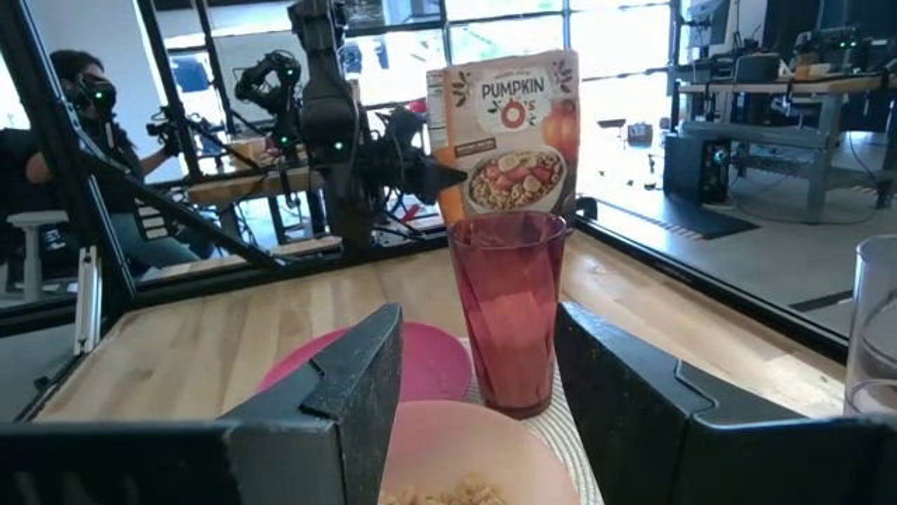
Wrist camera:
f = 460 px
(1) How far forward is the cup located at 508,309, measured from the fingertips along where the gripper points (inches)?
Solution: 8.0 in
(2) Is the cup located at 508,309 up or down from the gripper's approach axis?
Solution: down
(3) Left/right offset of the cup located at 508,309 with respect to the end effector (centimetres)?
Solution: right 3.2 cm
